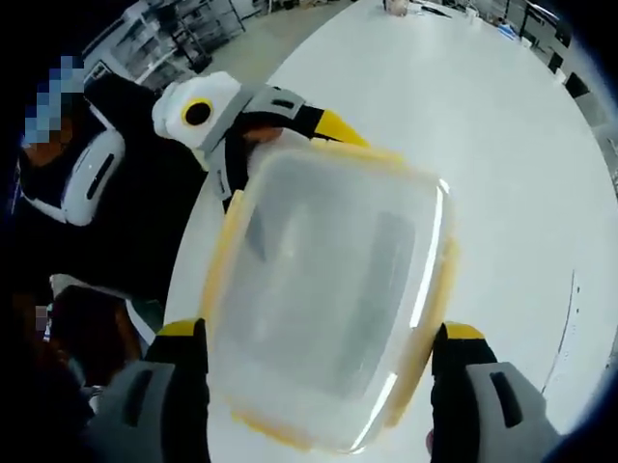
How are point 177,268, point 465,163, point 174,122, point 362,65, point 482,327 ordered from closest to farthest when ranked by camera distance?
point 174,122 → point 482,327 → point 465,163 → point 177,268 → point 362,65

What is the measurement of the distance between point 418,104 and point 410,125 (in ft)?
0.18

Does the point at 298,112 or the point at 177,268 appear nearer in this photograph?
the point at 298,112

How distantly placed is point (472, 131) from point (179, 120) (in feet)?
1.14

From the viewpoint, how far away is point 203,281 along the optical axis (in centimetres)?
21.5

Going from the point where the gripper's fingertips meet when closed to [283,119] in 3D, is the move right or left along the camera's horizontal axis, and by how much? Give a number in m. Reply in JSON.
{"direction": "left", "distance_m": 0.044}

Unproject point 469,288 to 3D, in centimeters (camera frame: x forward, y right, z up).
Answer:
(16.0, 15.1, -5.5)

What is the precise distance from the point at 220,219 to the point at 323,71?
303 millimetres

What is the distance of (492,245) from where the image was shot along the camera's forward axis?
0.16 metres

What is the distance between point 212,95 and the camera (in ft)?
0.40

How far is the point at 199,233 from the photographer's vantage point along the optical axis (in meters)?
0.23

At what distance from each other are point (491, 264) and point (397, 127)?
0.647 ft

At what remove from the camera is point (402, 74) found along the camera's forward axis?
247mm

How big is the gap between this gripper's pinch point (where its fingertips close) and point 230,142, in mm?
193

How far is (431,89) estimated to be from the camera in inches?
9.05

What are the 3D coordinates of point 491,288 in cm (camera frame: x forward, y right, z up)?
(15.4, 18.1, -5.7)

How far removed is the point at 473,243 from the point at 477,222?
0.03m

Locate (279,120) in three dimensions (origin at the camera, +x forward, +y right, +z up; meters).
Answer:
(0.161, -0.037, 0.104)

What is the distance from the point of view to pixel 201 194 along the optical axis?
0.815 ft

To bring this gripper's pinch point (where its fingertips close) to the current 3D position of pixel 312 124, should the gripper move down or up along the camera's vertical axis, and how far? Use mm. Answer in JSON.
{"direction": "up", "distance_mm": 142}

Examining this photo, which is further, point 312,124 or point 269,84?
point 269,84

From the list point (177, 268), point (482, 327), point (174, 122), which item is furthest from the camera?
point (177, 268)

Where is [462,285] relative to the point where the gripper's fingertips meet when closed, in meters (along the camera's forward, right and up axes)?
(0.035, 0.130, 0.004)

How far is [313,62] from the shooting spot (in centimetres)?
29.2

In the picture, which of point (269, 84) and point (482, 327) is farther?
point (269, 84)

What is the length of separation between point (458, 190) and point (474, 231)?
0.163ft

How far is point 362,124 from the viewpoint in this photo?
0.749 ft
